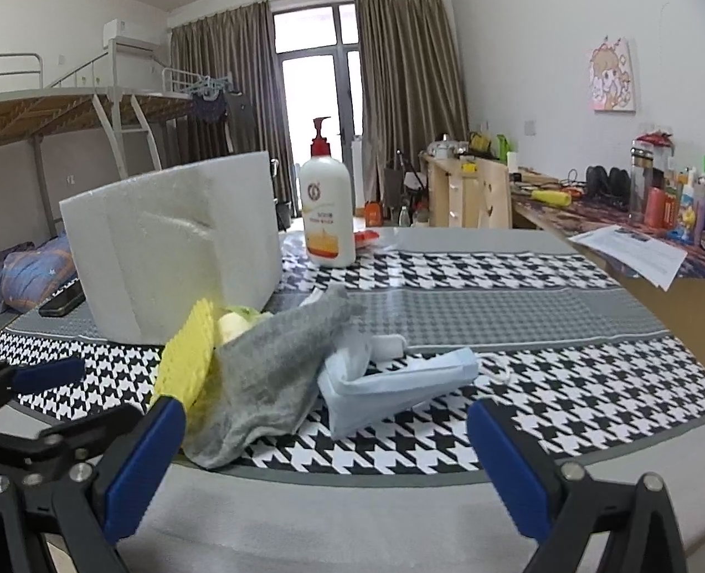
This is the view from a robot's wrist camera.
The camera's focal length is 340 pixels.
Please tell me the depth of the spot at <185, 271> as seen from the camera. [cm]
The spot at <185, 271> sits about 25cm away.
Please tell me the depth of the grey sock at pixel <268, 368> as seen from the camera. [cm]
The grey sock at pixel <268, 368> sits about 18cm away.
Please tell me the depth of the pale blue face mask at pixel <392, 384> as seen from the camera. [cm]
The pale blue face mask at pixel <392, 384> sits about 18cm away.
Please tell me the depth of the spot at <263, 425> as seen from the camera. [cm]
The spot at <263, 425> sits about 18cm away.
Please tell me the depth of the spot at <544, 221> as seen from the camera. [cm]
The spot at <544, 221> sits about 68cm away.
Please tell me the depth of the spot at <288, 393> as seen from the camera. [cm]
The spot at <288, 393> sits about 19cm away.
